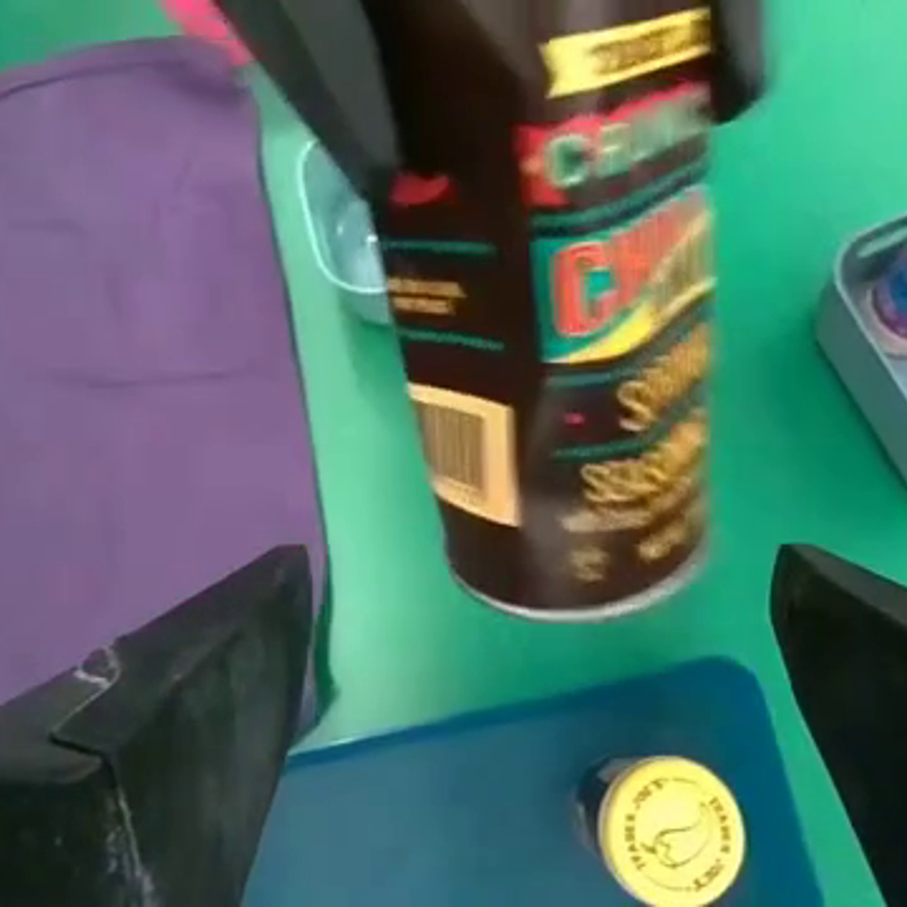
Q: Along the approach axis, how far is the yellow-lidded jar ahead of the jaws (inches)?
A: 5.3
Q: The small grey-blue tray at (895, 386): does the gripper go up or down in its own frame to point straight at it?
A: down
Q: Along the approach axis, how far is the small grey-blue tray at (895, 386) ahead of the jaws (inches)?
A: 11.5
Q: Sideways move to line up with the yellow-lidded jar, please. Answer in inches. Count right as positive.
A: 2.0
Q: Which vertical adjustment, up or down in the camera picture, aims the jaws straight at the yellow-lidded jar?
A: down
